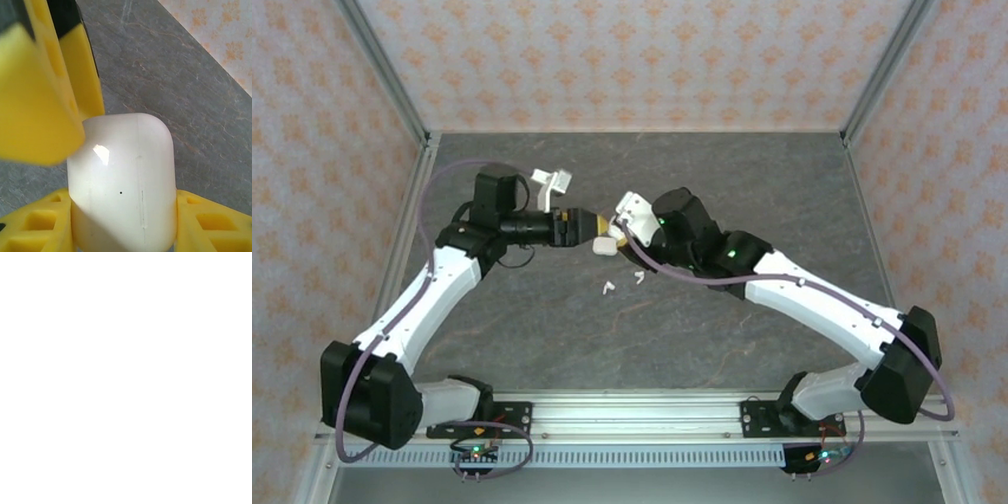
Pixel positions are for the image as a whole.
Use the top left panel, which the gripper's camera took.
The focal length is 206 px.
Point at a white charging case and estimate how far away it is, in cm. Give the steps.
Pixel: (121, 181)
Opposite edges: (68, 187), (175, 181)
Size in the image = √((175 - 68)² + (187 - 181)²) = 107 px
Physical size ≈ 4.2 cm
Depth = focal length · physical size / size in the image = 206 · 4.2 / 107 = 8.1 cm
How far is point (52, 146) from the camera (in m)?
0.06
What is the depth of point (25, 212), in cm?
7.1
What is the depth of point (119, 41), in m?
0.51
